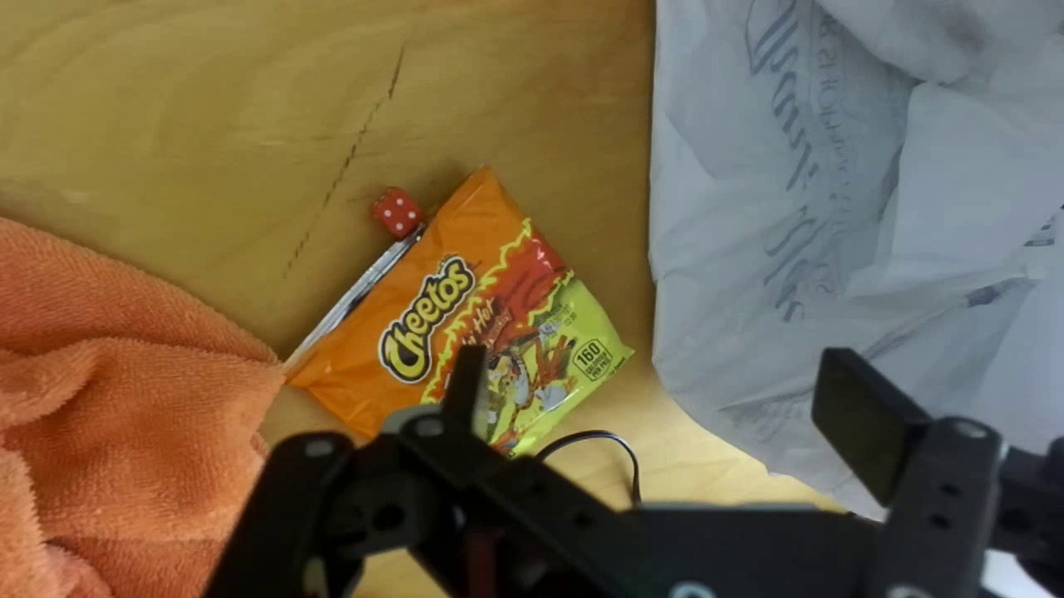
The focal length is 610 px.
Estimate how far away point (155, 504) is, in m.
0.195
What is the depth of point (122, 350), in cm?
20.4
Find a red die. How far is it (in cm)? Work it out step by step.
Location: (396, 212)
Edge pixels: (381, 196), (414, 231)
Span in pixels = sqrt((414 - 381)**2 + (231 - 196)**2) = 48 px
Actual span ~ 1.9 cm
Distance = focal length * actual span / span in pixels = 610 * 1.9 / 48 = 24.1 cm
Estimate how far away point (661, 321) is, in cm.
33.2
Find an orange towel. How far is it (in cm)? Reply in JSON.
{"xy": [116, 398], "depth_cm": 19.9}
